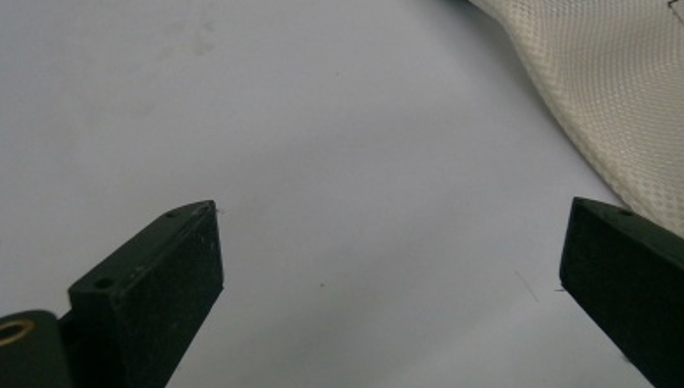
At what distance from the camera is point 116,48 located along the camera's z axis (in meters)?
0.248

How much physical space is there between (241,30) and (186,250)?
0.213 metres

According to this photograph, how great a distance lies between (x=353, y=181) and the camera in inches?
7.32

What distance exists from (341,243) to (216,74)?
0.443ft

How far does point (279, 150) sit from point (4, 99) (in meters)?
0.172

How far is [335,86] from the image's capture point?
0.725ft

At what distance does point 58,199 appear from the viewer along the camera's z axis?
0.616 feet

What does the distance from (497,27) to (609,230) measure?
0.693 ft

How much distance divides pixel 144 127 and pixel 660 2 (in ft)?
1.049

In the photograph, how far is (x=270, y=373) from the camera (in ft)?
0.467

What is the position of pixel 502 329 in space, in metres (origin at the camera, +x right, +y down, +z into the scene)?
(0.063, 0.053, 0.147)

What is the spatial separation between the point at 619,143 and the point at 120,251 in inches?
8.70

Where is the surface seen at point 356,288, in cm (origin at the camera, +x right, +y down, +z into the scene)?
(0.6, 3.9, 15.8)

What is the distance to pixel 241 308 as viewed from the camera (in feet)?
0.511

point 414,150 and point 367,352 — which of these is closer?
point 367,352

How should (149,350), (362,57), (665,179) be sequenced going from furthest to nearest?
(362,57)
(665,179)
(149,350)

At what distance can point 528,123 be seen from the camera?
203 millimetres

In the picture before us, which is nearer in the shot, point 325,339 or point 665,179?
point 325,339

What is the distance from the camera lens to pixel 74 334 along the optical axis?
0.062 metres

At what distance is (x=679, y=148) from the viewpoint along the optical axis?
18.8 cm

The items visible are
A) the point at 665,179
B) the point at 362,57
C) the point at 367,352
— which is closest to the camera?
the point at 367,352

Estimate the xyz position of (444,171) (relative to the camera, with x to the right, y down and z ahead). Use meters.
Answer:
(0.051, -0.011, 0.187)

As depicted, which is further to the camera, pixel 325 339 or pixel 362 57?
pixel 362 57
